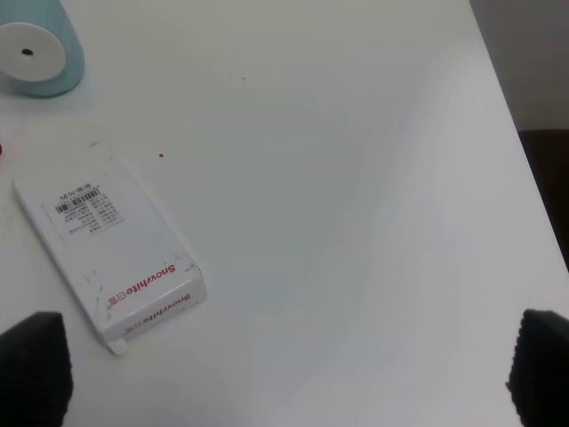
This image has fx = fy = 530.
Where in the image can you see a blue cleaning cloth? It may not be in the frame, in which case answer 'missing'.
missing
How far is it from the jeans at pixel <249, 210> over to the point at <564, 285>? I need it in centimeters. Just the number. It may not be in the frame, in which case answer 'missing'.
missing
